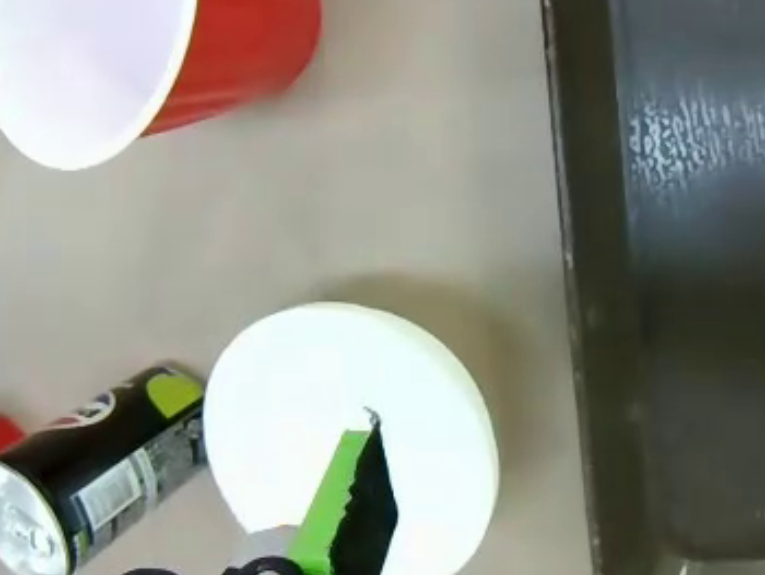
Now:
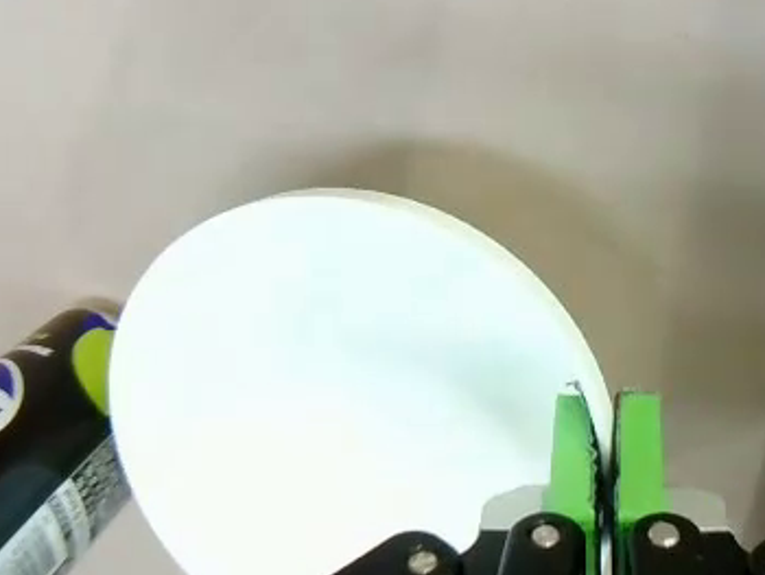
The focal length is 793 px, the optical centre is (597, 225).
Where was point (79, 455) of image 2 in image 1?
[148, 436]
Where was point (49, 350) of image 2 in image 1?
[132, 385]
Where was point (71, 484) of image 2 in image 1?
[143, 451]
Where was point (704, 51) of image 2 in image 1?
[464, 146]
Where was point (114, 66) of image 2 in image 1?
[157, 215]
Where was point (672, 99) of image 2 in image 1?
[452, 178]
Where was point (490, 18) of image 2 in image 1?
[348, 153]
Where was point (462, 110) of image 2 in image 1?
[344, 208]
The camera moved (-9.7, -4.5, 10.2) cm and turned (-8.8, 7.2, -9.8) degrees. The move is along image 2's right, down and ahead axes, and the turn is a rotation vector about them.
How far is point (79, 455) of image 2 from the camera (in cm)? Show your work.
Match in image 1: (148, 436)
Lens distortion: too large to triangulate
Estimated depth ≈ 15.2 cm
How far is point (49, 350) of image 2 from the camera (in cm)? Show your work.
Match in image 1: (132, 385)
Lens distortion: too large to triangulate
Estimated depth ≈ 16.6 cm
